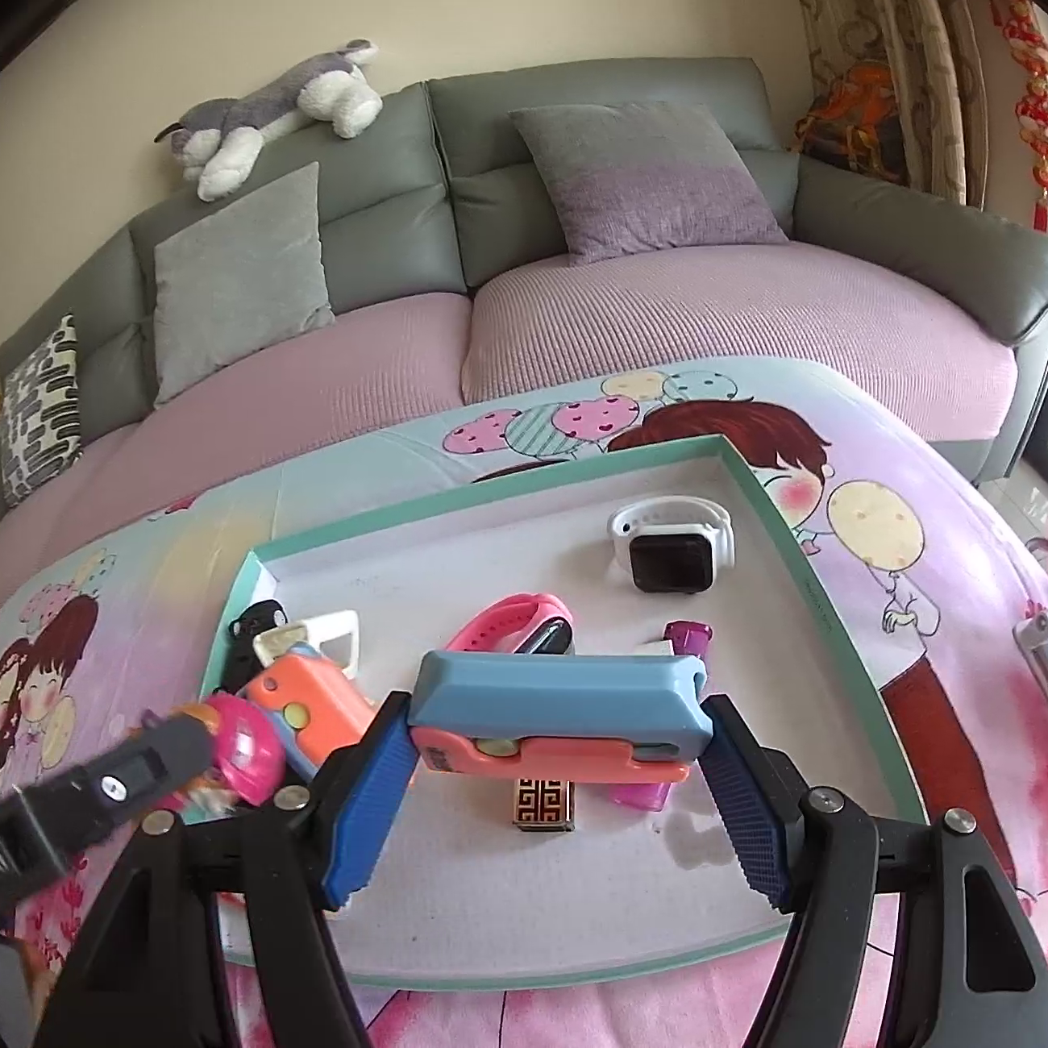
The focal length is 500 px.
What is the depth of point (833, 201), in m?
0.684
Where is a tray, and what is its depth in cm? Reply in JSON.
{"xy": [470, 900], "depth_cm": 15.3}
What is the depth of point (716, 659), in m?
0.201
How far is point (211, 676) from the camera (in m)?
0.212
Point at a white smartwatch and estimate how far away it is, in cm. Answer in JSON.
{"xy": [675, 543], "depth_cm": 21.0}
